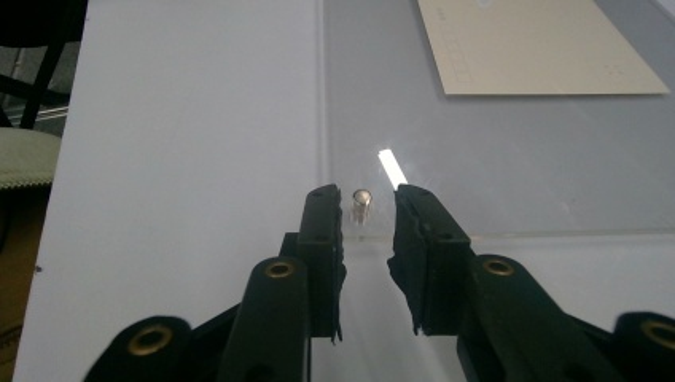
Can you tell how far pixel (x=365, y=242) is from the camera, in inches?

Approximately 5.8in.

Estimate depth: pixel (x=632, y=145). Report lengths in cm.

I'd say 18.4cm.

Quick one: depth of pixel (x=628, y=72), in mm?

It's about 218mm away.

